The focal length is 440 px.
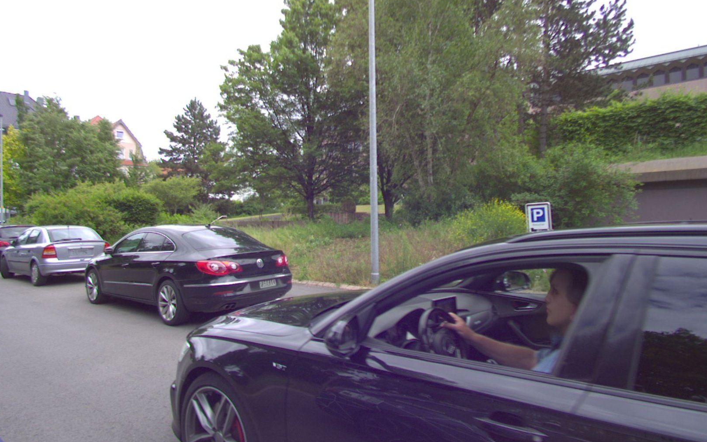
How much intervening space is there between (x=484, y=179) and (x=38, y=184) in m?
32.1

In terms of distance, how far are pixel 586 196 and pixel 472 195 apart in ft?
9.76

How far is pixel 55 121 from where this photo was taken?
109 ft

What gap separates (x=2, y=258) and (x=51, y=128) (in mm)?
27396

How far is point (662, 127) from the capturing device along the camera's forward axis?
1506cm

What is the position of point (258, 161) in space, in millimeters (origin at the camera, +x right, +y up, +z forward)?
(-4296, 2600, 19391)

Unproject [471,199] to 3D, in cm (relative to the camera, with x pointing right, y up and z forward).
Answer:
(335, 60, 1267)

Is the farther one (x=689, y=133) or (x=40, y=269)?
(x=689, y=133)

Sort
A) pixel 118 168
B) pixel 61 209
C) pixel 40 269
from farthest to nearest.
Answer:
pixel 118 168
pixel 61 209
pixel 40 269

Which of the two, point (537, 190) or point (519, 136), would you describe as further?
point (519, 136)

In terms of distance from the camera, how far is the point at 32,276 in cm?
1001

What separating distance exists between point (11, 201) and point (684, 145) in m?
40.6

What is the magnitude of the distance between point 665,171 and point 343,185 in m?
12.5

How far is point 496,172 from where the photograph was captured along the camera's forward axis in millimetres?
12100

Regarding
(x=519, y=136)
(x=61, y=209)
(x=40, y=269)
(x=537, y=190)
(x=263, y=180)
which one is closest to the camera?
(x=40, y=269)

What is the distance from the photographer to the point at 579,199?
40.9 feet

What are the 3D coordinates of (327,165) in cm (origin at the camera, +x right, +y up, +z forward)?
(-118, 238, 1897)

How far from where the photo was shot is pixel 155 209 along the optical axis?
2453 centimetres

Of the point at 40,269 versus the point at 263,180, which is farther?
the point at 263,180

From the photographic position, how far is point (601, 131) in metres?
16.2

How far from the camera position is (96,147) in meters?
35.9

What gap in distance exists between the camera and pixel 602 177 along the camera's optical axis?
11.7 m

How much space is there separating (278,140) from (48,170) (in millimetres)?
24512
